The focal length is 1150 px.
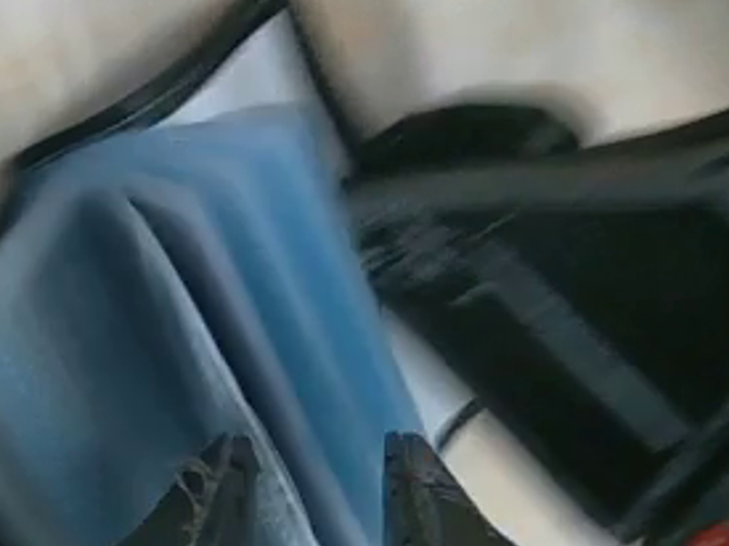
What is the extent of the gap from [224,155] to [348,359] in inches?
1.46

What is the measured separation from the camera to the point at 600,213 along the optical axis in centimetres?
18.2

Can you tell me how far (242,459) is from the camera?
14.8 centimetres

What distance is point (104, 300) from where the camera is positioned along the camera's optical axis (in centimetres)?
17.1

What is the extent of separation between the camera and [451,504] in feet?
0.389

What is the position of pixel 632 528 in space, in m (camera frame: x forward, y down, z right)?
(0.186, 0.041, 0.043)

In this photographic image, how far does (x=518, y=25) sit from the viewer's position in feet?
0.893

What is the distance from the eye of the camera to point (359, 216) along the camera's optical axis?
20.3 centimetres

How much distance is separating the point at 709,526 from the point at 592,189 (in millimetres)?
54

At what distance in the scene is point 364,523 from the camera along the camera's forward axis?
183 mm

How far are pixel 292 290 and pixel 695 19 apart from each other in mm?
197

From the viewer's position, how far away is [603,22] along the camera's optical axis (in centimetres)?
29.5

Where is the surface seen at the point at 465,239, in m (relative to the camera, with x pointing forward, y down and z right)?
(0.196, -0.005, 0.017)

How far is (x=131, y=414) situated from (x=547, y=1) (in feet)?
0.519

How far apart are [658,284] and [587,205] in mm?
17

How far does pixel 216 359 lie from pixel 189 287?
0.46 inches

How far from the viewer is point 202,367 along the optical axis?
174 millimetres

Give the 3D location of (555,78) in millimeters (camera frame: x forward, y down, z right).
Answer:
(282, -47, 46)

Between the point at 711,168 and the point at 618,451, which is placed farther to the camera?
the point at 618,451
